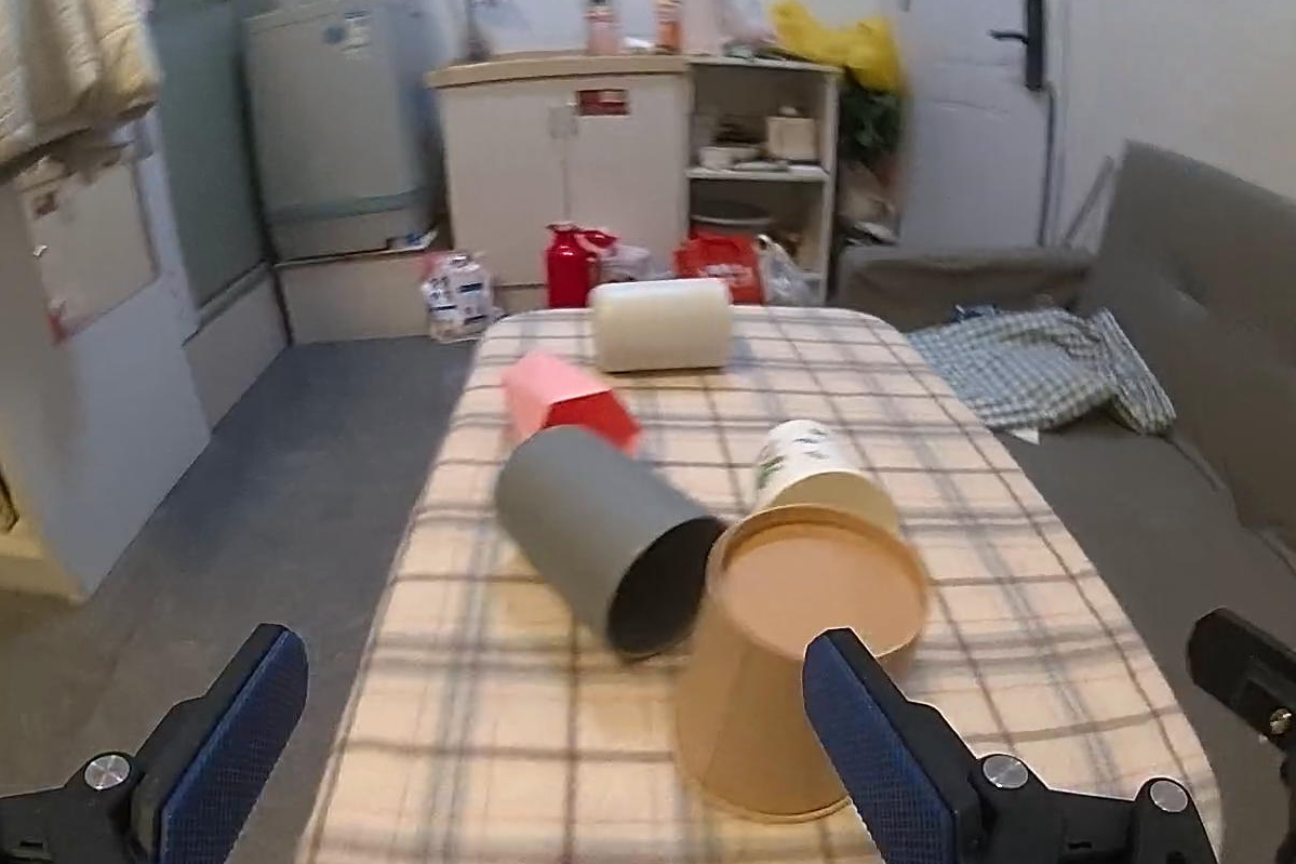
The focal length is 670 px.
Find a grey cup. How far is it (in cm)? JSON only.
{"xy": [623, 547], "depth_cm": 25.4}
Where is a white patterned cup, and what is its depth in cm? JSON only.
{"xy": [803, 464], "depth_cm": 29.0}
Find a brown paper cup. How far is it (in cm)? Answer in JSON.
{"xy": [797, 571], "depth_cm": 20.6}
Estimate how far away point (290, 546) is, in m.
1.184
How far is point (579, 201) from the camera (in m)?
1.900
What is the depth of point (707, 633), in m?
0.208
